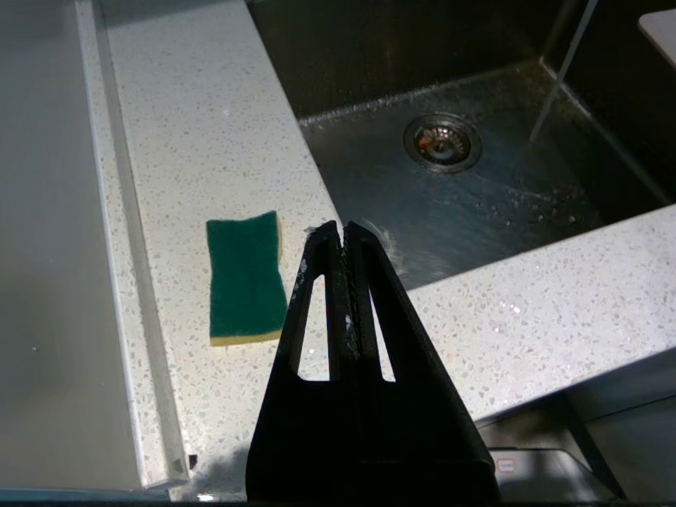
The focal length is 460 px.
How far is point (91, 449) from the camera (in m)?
0.200
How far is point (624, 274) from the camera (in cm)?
35.2
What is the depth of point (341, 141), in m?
0.709
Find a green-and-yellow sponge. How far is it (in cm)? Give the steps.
Location: (245, 278)
Edge pixels: (211, 282), (280, 275)
Span in pixels = √((280 − 211)² + (282 − 275)²) = 69 px
Actual span ≈ 5.3 cm
Depth = focal length × actual span / span in pixels = 460 × 5.3 / 69 = 35.3 cm
